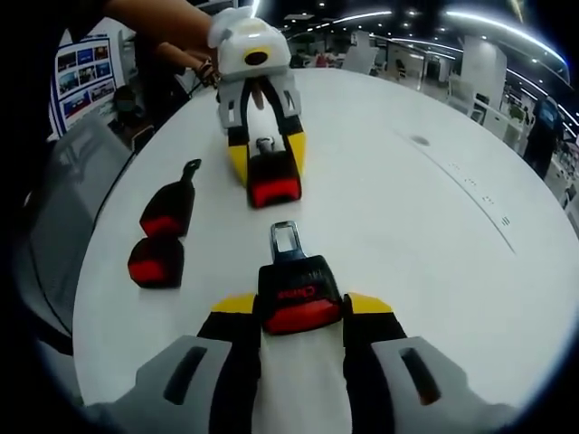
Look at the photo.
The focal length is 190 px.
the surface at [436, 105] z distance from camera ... 538 millimetres
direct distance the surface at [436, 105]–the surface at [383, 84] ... 282 millimetres
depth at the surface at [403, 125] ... 348 millimetres
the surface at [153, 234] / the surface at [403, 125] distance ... 483 millimetres
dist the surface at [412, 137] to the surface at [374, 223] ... 258 millimetres
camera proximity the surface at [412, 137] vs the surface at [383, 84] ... the surface at [412, 137]
